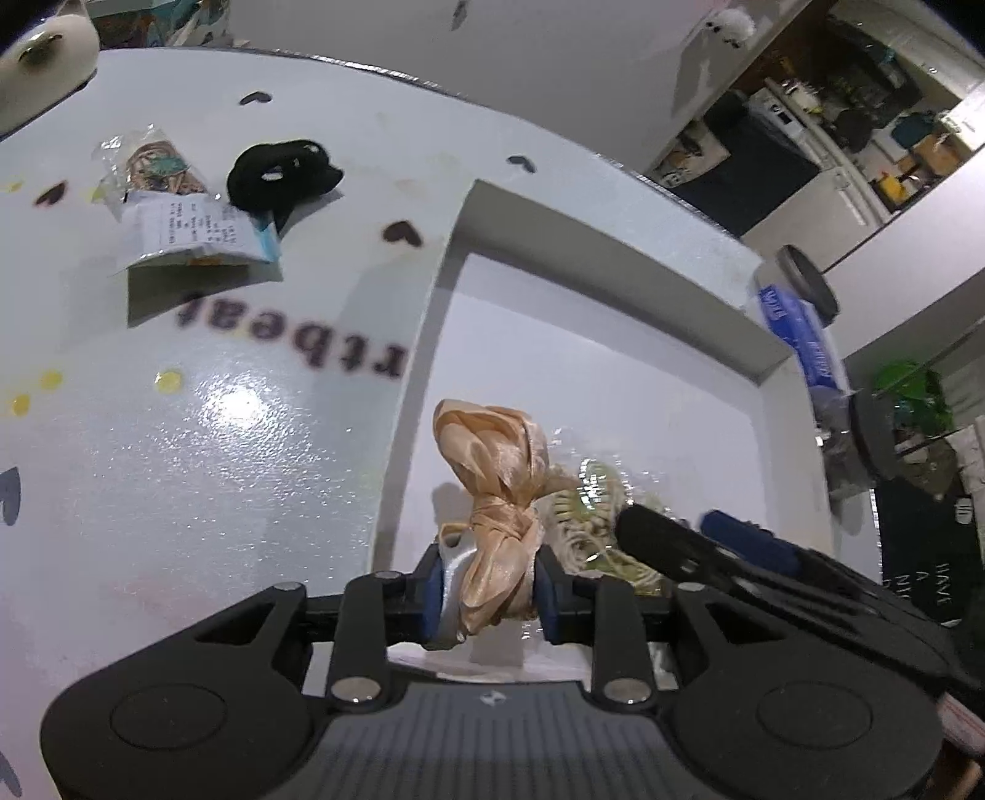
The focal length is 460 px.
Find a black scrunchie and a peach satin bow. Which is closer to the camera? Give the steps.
Black scrunchie: at (281, 170), depth ≈ 22.3 cm
Peach satin bow: at (493, 474), depth ≈ 15.6 cm
Compare the depths: 15.6 < 22.3
Answer: peach satin bow
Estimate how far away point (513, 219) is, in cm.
27.8
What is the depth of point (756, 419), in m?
0.361
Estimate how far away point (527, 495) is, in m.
0.159
